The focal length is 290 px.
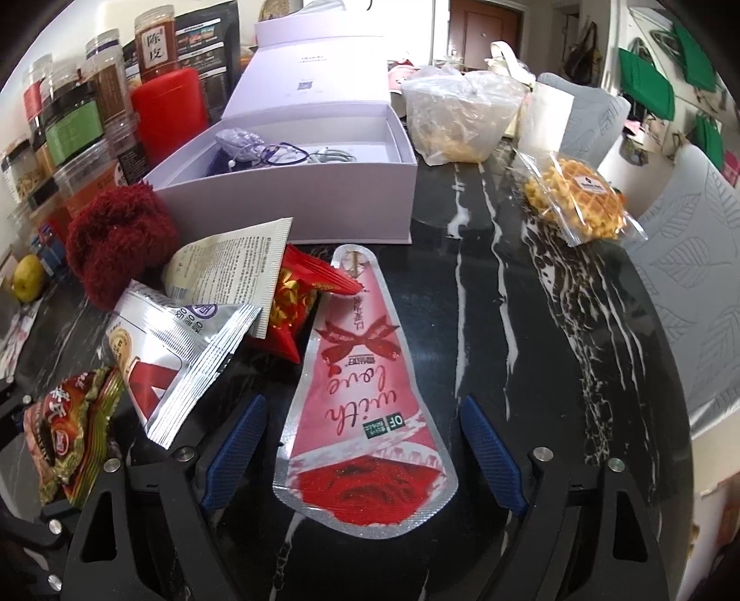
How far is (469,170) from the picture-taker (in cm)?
28.0

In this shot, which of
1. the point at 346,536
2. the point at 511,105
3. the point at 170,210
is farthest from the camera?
the point at 511,105

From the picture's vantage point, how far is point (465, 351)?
138 millimetres

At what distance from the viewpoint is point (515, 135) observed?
346 mm

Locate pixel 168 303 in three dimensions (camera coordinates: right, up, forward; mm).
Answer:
(-79, 5, 96)

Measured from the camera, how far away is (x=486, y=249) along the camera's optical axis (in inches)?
7.46

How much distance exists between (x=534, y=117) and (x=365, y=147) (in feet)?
0.706

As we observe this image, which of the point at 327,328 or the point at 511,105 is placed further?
the point at 511,105

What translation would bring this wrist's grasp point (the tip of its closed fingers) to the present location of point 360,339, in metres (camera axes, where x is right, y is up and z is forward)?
(-0.003, 0.026, 0.003)

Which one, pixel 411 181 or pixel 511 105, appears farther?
pixel 511 105

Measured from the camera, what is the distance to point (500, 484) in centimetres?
7.1

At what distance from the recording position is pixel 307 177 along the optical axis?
151mm

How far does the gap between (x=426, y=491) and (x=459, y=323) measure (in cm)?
8.9

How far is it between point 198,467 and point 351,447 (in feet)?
0.190

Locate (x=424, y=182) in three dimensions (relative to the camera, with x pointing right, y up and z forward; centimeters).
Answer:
(5.9, 12.9, 25.1)

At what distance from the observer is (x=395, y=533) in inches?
3.33

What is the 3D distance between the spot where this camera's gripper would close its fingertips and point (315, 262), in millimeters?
69

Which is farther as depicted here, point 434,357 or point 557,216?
point 557,216

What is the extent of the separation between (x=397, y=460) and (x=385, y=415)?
0.062 ft

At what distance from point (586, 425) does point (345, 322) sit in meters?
0.141

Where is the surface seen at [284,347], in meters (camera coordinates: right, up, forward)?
(-0.034, -0.014, 0.120)

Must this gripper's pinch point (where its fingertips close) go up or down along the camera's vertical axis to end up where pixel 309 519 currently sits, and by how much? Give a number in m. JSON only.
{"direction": "down", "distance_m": 0.044}

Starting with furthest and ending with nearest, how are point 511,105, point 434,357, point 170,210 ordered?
point 511,105 > point 170,210 > point 434,357

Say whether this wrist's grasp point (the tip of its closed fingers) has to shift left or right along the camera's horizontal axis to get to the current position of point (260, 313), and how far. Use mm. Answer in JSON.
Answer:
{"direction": "left", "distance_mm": 43}

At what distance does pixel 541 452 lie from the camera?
0.225 feet

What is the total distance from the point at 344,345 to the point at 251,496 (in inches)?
3.17

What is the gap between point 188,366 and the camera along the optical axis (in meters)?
0.083
